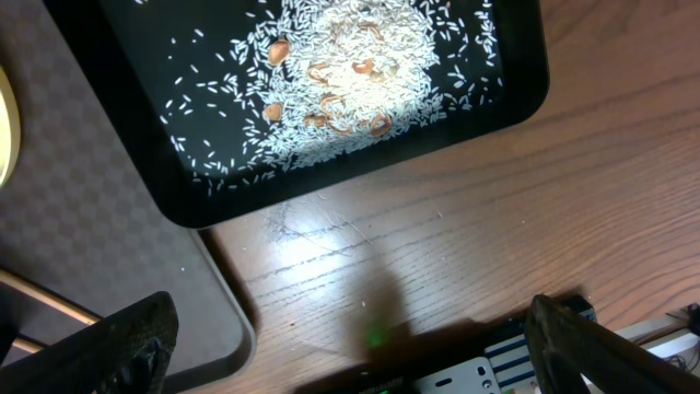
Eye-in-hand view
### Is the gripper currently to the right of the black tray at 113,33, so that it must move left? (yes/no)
Yes.

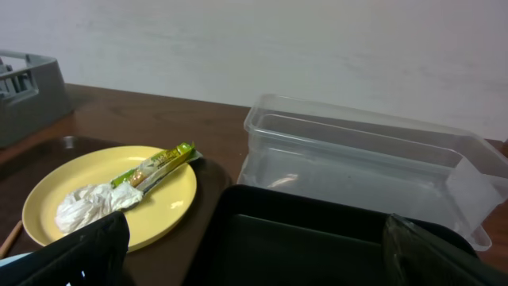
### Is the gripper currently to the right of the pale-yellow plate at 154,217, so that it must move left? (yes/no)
Yes.

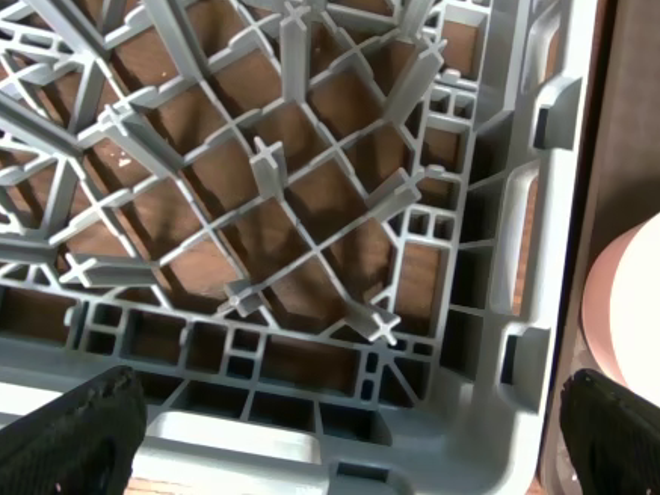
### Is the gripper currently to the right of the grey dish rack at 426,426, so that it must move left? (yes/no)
No.

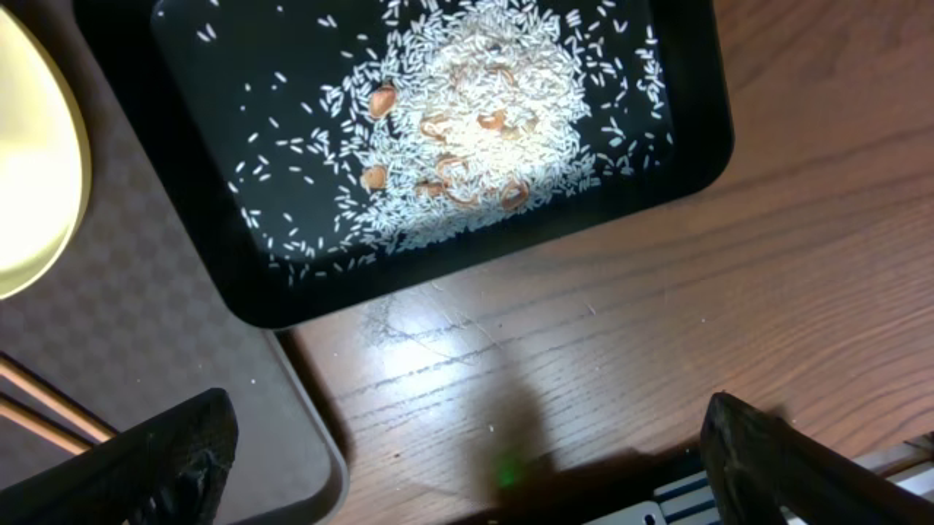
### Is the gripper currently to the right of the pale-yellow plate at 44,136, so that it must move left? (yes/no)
Yes.

